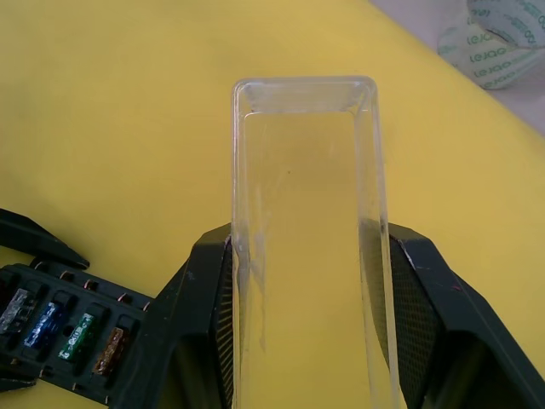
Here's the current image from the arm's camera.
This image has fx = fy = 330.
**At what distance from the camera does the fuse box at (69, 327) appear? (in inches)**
6.1 in

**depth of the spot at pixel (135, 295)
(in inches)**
6.7 in

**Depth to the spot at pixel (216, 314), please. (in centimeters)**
6.2 cm

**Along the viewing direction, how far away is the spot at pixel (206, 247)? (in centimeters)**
7.6 cm

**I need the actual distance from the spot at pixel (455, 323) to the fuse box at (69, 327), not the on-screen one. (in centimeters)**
16.7 cm

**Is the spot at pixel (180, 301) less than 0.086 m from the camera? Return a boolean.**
True

